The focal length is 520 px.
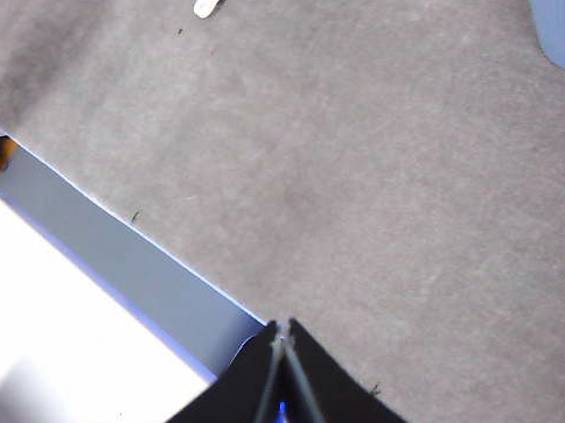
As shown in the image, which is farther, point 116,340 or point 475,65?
point 116,340

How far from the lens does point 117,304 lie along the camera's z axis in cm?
38.4

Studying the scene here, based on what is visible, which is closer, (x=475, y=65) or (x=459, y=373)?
(x=459, y=373)

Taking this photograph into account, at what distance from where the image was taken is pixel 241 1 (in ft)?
1.380

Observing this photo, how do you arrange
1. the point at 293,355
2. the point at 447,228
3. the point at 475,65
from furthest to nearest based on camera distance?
the point at 475,65, the point at 447,228, the point at 293,355

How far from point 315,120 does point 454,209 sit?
11.3 centimetres

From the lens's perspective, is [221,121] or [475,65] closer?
[475,65]

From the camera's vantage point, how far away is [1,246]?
44.8cm

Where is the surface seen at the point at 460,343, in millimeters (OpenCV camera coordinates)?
(97, 72, 286)

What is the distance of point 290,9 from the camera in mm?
399

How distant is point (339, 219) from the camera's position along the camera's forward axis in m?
0.335

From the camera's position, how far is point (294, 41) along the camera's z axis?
38.9cm

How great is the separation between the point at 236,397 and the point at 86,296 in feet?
1.140

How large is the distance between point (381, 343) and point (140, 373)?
0.168 meters

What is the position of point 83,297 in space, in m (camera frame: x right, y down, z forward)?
(-0.151, 0.066, 0.398)

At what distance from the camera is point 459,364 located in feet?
0.928

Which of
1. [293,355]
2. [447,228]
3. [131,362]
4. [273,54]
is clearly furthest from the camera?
[273,54]

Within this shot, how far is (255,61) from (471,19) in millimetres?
152

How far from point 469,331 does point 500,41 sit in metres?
0.177

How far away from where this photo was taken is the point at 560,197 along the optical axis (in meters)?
0.287

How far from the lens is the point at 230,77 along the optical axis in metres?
0.403

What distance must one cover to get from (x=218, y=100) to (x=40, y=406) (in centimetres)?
26.2

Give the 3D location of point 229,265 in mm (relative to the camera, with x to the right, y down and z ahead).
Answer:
(-36, 37, 356)
